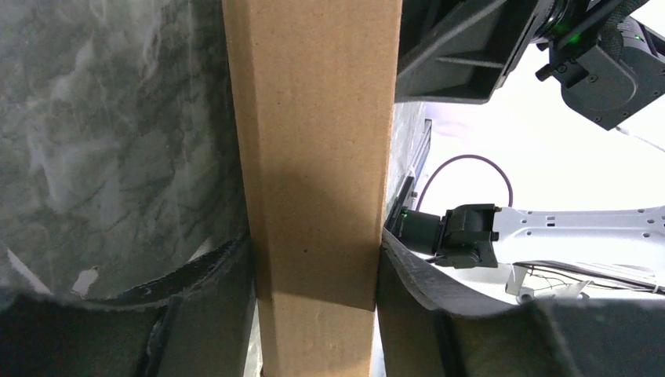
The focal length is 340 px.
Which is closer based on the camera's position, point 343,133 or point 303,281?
point 343,133

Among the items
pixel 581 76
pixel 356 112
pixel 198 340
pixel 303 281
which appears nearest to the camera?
pixel 198 340

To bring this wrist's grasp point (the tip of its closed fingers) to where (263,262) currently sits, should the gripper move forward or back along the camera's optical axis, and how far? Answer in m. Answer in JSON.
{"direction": "back", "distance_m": 0.032}

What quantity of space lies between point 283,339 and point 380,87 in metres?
0.10

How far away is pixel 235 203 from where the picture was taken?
163mm

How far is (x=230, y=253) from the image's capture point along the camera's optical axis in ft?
0.34

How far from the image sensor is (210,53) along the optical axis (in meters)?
0.13

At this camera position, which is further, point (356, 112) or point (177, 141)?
point (177, 141)

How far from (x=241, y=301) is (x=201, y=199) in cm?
5.2

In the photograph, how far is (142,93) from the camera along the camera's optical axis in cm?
10.9

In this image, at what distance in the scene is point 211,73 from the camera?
5.27 inches

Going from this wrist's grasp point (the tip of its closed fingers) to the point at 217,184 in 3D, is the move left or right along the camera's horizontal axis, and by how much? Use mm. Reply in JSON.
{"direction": "left", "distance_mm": 44}

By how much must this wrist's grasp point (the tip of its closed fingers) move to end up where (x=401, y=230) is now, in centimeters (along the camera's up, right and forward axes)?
(-4.3, 11.2, 36.2)

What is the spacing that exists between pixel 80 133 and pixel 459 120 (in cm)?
70.0

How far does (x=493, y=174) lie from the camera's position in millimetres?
734

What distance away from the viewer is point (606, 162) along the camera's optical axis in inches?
24.44

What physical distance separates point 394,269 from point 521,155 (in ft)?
2.29

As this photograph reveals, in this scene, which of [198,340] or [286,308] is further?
[286,308]

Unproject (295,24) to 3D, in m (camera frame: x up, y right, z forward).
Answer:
(0.042, -0.009, 0.086)

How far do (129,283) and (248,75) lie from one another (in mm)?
84

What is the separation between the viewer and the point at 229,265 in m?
0.10

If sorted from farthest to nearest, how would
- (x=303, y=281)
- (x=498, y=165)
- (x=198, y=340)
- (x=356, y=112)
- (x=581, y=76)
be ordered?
(x=498, y=165)
(x=581, y=76)
(x=303, y=281)
(x=356, y=112)
(x=198, y=340)

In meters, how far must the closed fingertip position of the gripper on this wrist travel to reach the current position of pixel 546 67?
0.24

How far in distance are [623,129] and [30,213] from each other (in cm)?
37.5

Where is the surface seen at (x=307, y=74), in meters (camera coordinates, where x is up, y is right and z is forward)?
(0.031, -0.006, 0.091)

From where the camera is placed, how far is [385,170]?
106mm

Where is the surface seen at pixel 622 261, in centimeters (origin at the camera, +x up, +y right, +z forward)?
(-8.1, 33.4, 38.5)
